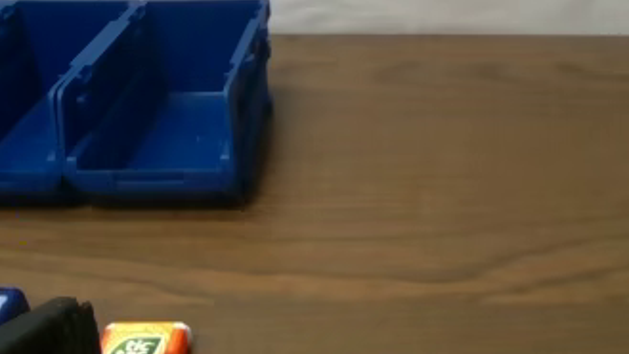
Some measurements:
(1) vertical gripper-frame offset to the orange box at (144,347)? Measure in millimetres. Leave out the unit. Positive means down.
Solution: 149
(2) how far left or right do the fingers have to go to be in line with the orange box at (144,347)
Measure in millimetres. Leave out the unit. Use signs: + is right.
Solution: -114
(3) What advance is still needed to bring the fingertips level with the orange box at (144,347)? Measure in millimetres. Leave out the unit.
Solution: 119
